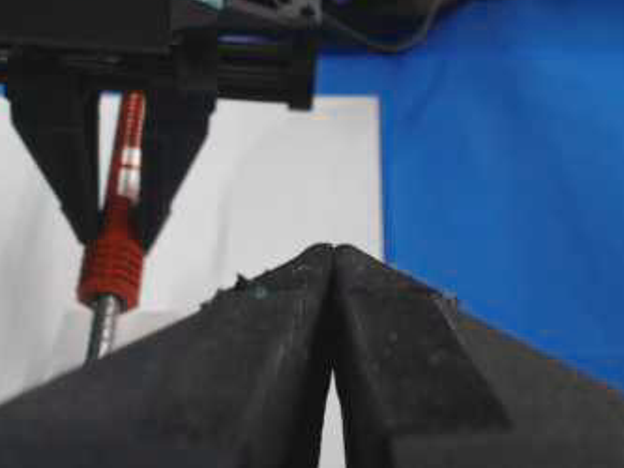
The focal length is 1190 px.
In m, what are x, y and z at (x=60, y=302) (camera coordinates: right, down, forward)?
(-0.112, 0.031, 0.534)

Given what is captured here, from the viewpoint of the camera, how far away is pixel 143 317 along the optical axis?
0.511 m

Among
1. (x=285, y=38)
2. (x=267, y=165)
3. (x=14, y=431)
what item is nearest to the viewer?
(x=14, y=431)

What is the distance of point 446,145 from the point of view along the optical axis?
0.634m

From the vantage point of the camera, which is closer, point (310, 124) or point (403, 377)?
point (403, 377)

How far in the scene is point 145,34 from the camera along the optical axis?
376mm

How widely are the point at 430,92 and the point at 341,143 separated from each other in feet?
0.242

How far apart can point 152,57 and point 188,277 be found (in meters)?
0.170

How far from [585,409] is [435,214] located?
0.520 m

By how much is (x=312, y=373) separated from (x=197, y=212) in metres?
0.489

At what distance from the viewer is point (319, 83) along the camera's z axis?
68.5 cm

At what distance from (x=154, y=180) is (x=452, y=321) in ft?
1.180

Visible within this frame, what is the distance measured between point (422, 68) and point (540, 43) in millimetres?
79

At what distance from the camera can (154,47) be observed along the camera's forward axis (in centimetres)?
38.1

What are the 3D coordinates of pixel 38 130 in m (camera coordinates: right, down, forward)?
(-0.097, -0.037, 0.425)

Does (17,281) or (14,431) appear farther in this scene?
(17,281)

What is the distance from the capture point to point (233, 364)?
7.7 centimetres

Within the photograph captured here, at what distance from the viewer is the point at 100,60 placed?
40.9 cm

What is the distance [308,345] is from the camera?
97mm

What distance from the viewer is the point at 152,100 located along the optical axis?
0.421 m

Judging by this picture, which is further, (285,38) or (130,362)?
(285,38)

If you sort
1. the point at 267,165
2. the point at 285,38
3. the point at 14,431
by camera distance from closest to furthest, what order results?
the point at 14,431 < the point at 285,38 < the point at 267,165

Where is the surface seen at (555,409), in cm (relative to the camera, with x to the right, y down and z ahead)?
(1.4, 1.0, 6.7)
